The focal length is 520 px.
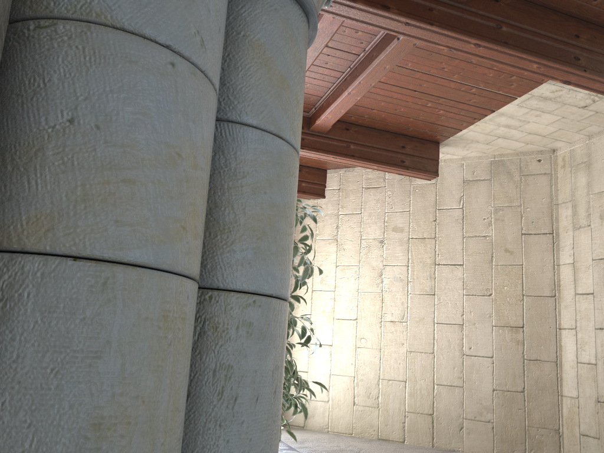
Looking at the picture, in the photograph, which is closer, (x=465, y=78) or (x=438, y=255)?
(x=465, y=78)

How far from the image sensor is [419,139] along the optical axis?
18.9 feet

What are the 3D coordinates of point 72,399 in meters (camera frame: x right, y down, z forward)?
(-0.20, 0.13, 0.46)

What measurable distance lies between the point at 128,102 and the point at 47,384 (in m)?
0.27

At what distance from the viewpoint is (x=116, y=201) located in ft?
1.63

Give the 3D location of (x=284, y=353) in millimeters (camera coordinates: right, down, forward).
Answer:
(-26, 150, 765)

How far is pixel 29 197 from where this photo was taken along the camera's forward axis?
0.47 m

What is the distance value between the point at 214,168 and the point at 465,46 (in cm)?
310

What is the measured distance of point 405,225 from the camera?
20.9 ft

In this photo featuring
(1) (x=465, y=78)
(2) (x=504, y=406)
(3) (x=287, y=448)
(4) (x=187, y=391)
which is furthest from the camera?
(2) (x=504, y=406)

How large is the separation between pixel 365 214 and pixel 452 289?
1427mm

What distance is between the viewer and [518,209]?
19.2 ft

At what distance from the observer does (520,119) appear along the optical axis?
516 cm

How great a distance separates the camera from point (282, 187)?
76 cm

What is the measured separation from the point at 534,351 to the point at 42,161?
5.82 metres

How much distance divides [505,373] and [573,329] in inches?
32.4

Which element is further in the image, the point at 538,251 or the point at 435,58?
the point at 538,251

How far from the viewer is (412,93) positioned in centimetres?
478

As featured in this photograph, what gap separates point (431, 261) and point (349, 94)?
2.48 metres

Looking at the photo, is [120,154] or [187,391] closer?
[120,154]

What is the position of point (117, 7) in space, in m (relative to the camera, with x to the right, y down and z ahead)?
(-0.18, -0.24, 0.52)

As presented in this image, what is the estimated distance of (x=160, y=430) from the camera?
1.69ft

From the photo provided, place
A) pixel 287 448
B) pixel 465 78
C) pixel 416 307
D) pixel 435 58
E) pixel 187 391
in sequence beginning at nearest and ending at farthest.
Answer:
pixel 187 391 → pixel 435 58 → pixel 465 78 → pixel 287 448 → pixel 416 307
